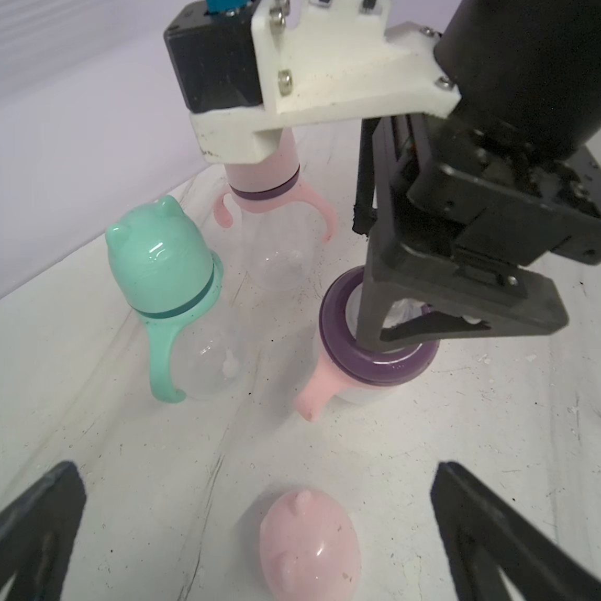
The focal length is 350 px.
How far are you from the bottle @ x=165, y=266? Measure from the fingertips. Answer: 0.156 meters.
